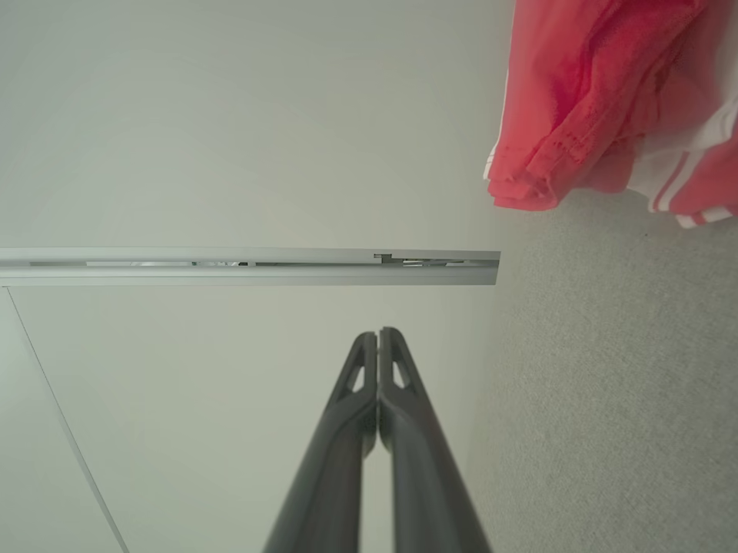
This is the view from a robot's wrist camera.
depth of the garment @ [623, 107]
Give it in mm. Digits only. 143
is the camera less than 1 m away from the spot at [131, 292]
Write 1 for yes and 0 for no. 1
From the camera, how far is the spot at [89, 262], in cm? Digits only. 71.5
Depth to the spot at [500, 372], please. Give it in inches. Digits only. 15.2
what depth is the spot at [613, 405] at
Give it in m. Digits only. 0.201
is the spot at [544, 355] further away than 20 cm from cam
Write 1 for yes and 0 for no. 1
